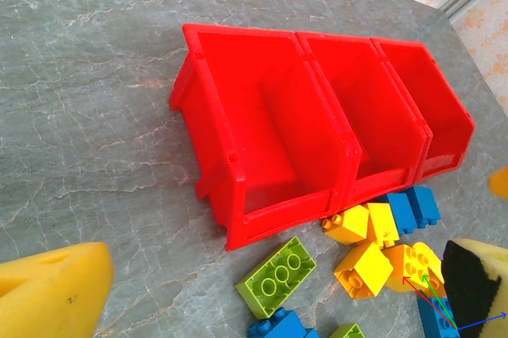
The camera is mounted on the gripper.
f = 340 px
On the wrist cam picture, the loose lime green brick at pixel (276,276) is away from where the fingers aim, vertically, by 15.9 centimetres down.
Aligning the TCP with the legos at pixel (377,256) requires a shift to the right.
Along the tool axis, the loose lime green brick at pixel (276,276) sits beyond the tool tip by 13.2 centimetres.
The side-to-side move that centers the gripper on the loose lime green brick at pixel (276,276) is 0.2 centimetres to the right.
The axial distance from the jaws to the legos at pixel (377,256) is 16.7 centimetres.
